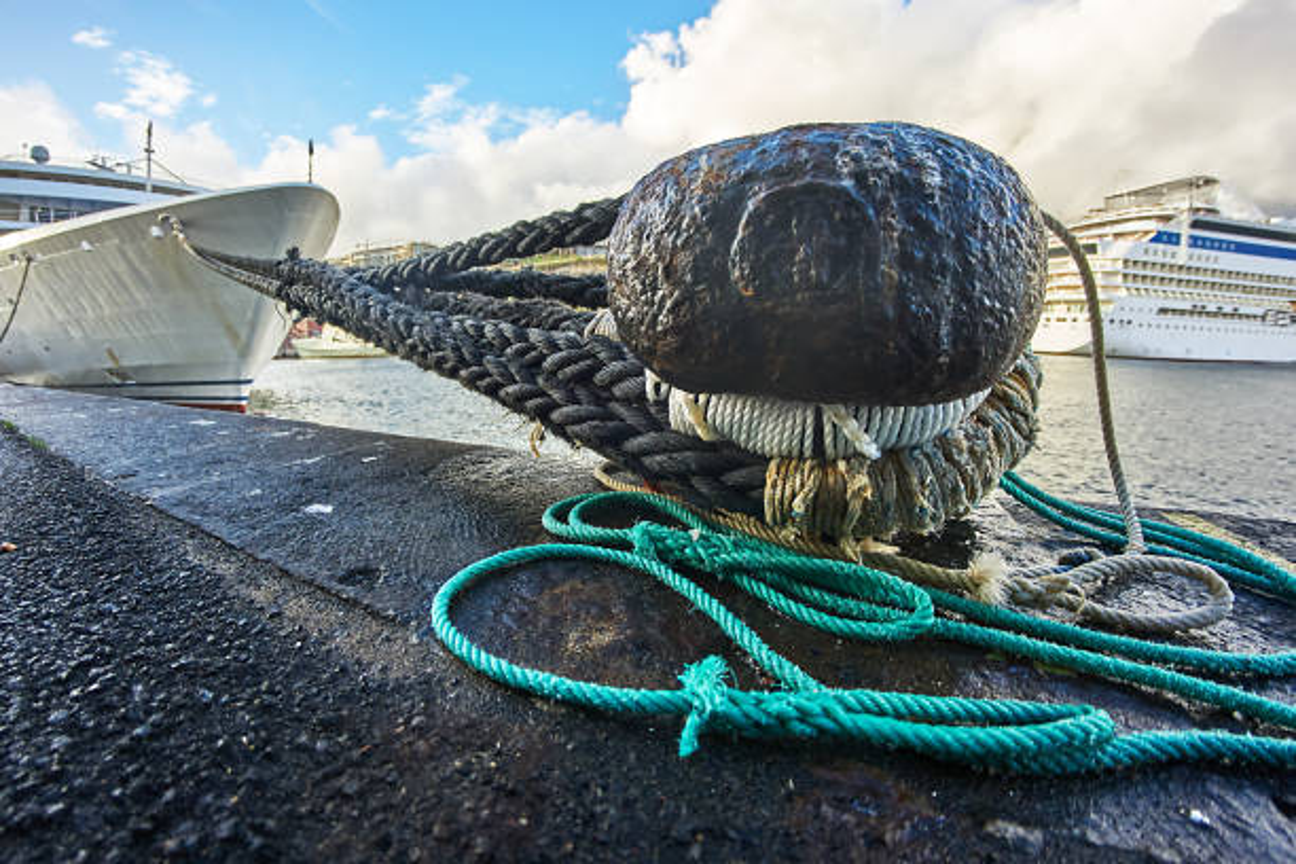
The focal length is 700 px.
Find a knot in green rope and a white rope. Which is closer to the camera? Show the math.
Knot in green rope: at (702, 697), depth ≈ 58.2 cm
White rope: at (810, 424), depth ≈ 78.5 cm
Compare the depths: 58.2 < 78.5
Closer to the camera: knot in green rope
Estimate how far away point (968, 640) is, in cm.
71.6
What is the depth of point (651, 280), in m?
0.733
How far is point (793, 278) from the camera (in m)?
0.654
